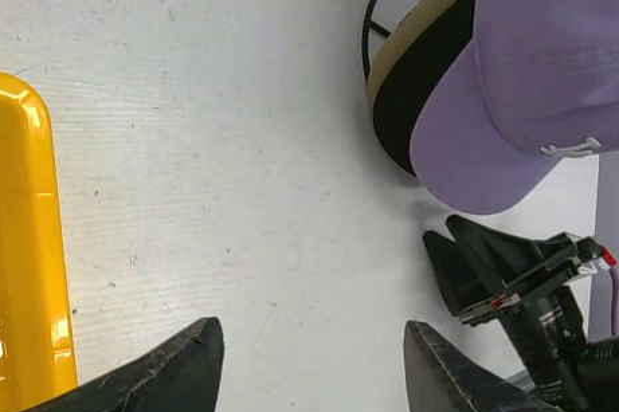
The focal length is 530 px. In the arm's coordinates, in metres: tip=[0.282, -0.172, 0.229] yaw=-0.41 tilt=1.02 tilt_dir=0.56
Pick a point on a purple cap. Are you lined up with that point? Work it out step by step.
Purple cap: pixel (604, 47)
Where the gripper would land, going straight down: (78, 271)
Offset right in the picture ≈ 0.207 m
Offset up in the picture ≈ 0.121 m
Picture right, in the arm's axes = (cos(yaw), sin(yaw)) = (cos(-0.41), sin(-0.41)) = (0.917, -0.399)
Picture up, in the arm's axes = (-sin(yaw), cos(yaw)) = (0.399, 0.917)
Move = offset right * picture right + offset up * picture up = 0.207 * (0.917, -0.399) + 0.121 * (0.399, 0.917) = (0.238, 0.028) m
New position = tip + move = (0.282, -0.172) + (0.238, 0.028) = (0.520, -0.144) m
Length of the move = sqrt(0.238^2 + 0.028^2) = 0.240 m
Lined up (within 0.02 m)? 0.240 >= 0.02, so no
